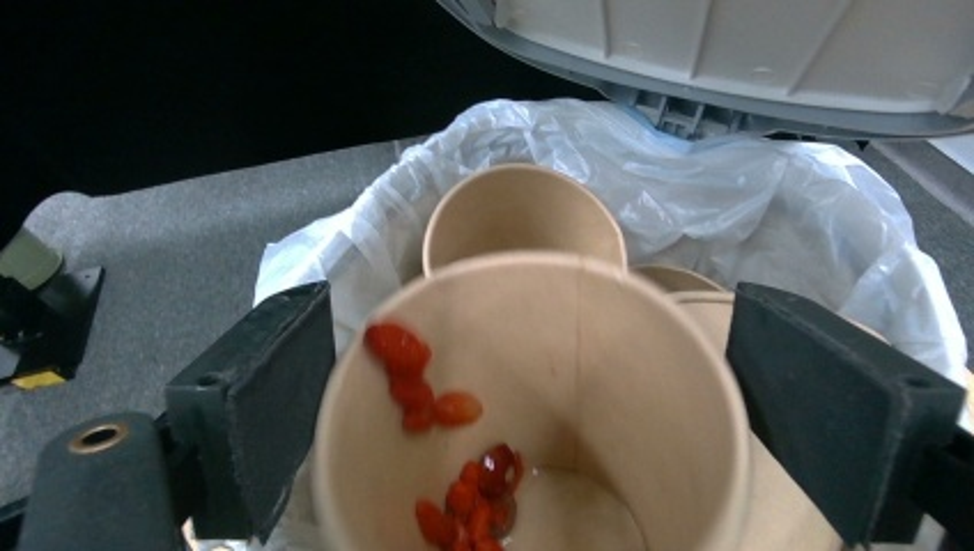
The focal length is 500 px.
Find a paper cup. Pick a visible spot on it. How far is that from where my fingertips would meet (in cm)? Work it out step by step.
Where the fingertips would meet: at (525, 304), depth ≈ 11.2 cm
Paper cup: at (518, 207), depth ≈ 20.2 cm
Ahead = object depth − fingertip depth = 20.2 − 11.2 = 9.0 cm
Right of the fingertips ≈ 0.4 cm
Down from the fingertips ≈ -3.4 cm
Distance = √(ahead² + right² + down²) = √(9.0² + 0.4² + (-3.4)²) = 9.6 cm
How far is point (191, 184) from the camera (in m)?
1.513
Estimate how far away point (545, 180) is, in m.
0.191
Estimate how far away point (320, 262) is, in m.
0.169
